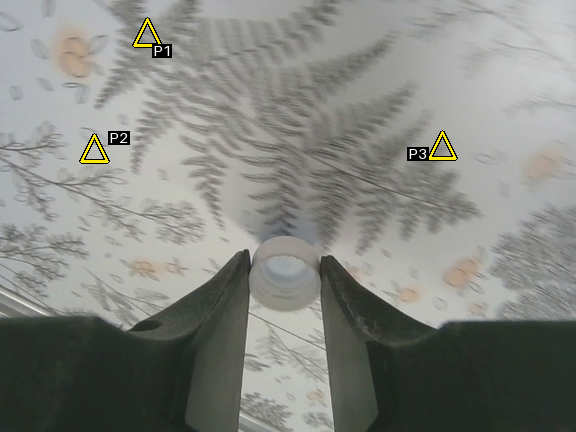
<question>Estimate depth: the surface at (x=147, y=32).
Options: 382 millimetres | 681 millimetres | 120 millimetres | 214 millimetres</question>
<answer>120 millimetres</answer>
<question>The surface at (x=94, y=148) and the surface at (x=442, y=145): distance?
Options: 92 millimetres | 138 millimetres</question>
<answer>138 millimetres</answer>
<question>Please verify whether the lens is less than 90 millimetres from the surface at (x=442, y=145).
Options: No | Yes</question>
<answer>No</answer>
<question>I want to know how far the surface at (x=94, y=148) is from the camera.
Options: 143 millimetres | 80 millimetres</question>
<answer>143 millimetres</answer>
